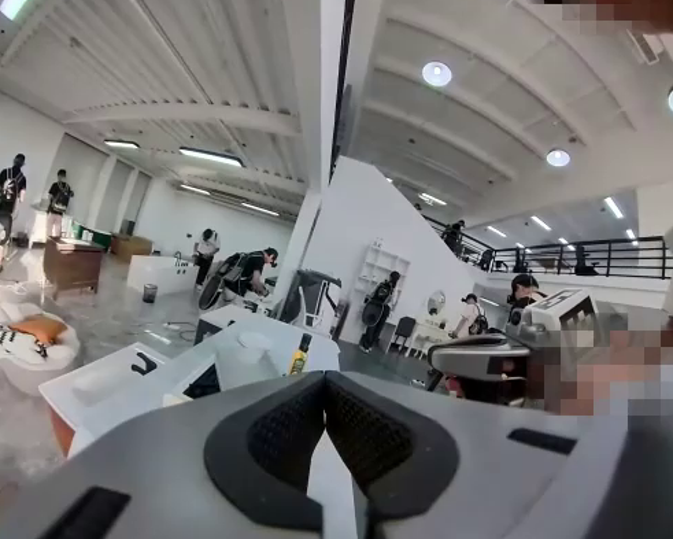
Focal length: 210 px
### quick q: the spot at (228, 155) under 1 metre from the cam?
no

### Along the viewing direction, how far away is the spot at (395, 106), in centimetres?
494.7 centimetres

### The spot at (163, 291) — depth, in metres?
3.130 metres

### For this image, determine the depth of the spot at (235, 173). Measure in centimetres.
382.2 centimetres

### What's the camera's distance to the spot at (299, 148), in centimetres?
259.1 centimetres

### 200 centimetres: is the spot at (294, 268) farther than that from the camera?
yes

